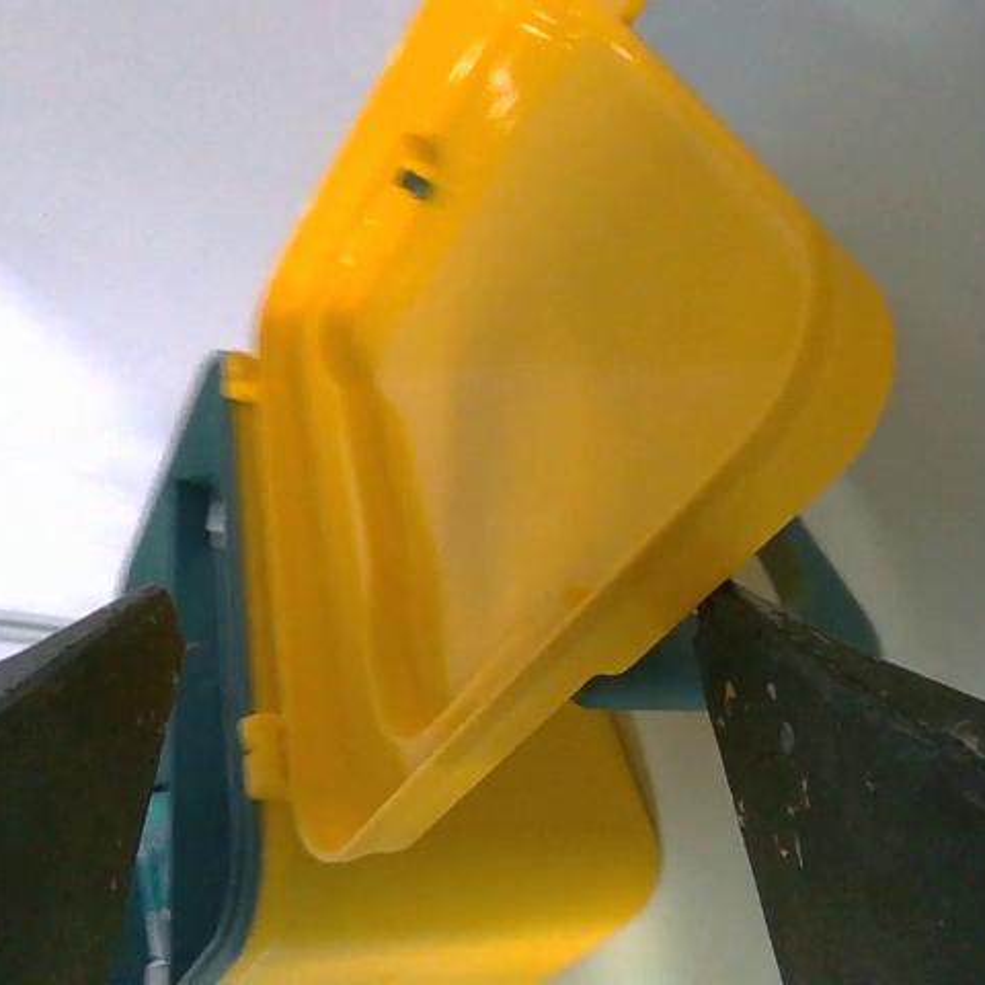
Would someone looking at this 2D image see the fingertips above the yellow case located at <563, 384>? No.
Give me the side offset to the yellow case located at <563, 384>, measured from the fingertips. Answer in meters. About 0.028 m right, I think.
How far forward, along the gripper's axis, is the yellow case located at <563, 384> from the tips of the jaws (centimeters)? Something like 6.5 cm.
